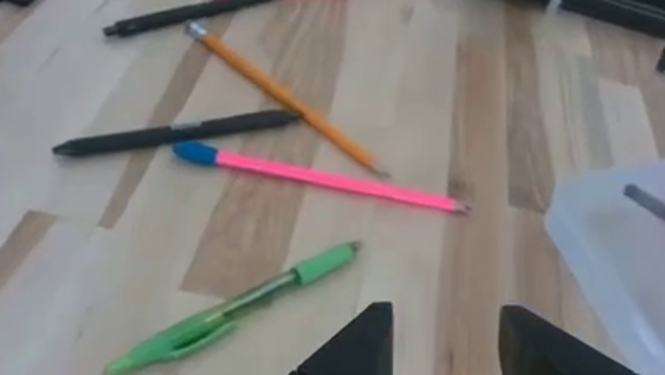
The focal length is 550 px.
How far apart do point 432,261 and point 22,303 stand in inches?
8.16

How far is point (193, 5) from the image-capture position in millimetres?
427

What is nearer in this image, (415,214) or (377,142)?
(415,214)

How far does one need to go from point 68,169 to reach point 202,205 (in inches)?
2.96

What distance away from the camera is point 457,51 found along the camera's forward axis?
46.0 centimetres

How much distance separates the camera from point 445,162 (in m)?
0.371

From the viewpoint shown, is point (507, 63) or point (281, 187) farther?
point (507, 63)

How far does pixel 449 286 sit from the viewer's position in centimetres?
30.5

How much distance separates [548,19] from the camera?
52.3 cm

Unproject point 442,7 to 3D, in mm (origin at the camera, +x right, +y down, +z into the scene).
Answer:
(101, -163, 502)

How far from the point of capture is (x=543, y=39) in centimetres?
49.7

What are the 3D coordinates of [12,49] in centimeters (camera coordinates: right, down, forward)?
(-20.0, -8.6, 37.6)

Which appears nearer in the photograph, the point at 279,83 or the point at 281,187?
the point at 281,187

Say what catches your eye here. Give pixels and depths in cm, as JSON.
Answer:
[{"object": "green pen", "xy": [235, 311], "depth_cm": 27.2}, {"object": "orange pencil", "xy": [282, 96], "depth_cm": 38.2}, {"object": "pink pencil", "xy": [311, 174], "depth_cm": 33.9}]

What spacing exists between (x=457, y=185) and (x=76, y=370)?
23.9cm

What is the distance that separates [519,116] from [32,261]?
33.4 cm

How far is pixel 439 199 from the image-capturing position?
0.343 metres

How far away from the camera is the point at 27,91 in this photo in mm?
354
